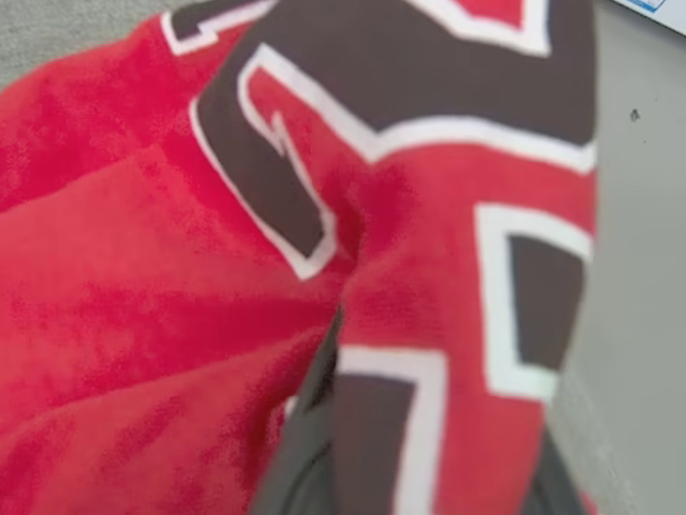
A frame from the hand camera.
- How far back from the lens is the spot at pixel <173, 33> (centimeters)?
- 12.1 cm or so.
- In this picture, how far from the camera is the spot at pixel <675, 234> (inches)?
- Approximately 25.2 in.
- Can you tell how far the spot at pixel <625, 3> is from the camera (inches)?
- I'd say 30.2 in.
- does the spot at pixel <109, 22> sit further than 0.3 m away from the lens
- no
